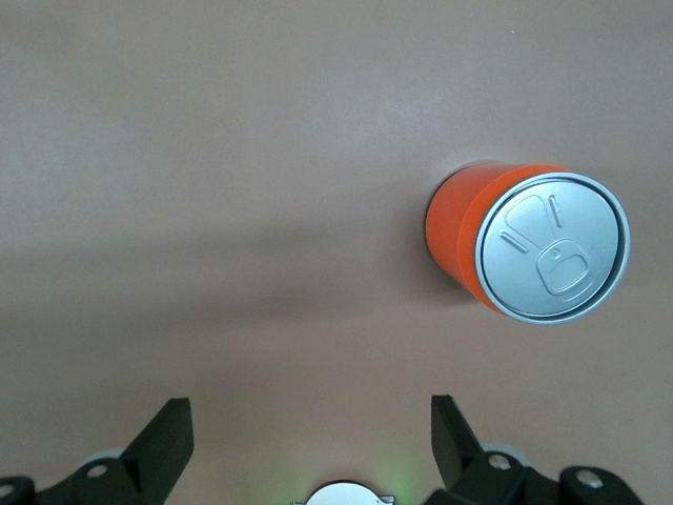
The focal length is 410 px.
> Width of the grey lid please.
6.6 inches
> If I'm looking through this camera, how far away is the grey lid?
17.0 inches
